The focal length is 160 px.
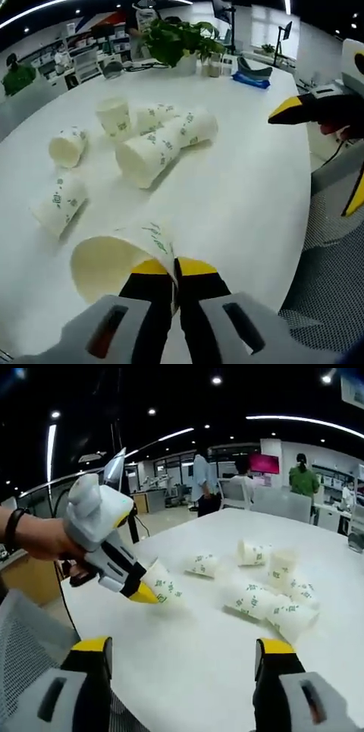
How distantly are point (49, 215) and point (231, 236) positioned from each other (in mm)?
237

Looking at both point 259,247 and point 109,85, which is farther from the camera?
point 109,85

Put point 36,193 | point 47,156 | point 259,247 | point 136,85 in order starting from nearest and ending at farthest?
point 259,247 → point 36,193 → point 47,156 → point 136,85

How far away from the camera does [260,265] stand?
16.6 centimetres

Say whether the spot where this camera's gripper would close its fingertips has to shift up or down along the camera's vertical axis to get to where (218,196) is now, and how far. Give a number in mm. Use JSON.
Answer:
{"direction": "up", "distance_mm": 30}

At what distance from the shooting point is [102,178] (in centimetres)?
25.3

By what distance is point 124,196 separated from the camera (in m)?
0.230

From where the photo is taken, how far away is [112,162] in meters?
0.275

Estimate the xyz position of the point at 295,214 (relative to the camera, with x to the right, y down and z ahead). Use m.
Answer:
(0.182, 0.051, 0.206)

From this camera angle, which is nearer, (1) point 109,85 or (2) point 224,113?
(2) point 224,113

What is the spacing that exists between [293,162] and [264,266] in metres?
0.226

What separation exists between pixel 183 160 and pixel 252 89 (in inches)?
20.53

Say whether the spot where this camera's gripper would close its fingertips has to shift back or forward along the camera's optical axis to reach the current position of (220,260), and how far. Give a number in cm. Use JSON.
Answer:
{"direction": "forward", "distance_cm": 5.0}

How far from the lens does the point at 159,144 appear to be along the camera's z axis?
22.0cm

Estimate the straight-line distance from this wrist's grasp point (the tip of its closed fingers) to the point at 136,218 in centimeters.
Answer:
10.0

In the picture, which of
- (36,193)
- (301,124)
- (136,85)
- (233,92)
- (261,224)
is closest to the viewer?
(261,224)

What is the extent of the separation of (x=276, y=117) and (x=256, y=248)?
0.529ft

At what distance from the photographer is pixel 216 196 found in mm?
231

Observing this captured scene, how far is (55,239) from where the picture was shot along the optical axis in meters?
0.180

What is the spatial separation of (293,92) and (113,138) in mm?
877

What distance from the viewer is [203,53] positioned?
561 millimetres

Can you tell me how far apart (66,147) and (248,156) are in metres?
0.339

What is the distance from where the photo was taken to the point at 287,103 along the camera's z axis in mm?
137

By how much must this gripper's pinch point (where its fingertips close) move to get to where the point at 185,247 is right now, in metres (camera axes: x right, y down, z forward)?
(0.015, 0.029, 0.061)

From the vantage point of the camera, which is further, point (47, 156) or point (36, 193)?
point (47, 156)

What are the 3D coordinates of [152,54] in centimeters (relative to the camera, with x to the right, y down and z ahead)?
(-13.0, -61.9, 58.7)

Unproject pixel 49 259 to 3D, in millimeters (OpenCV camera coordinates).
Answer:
(-196, 117, 158)
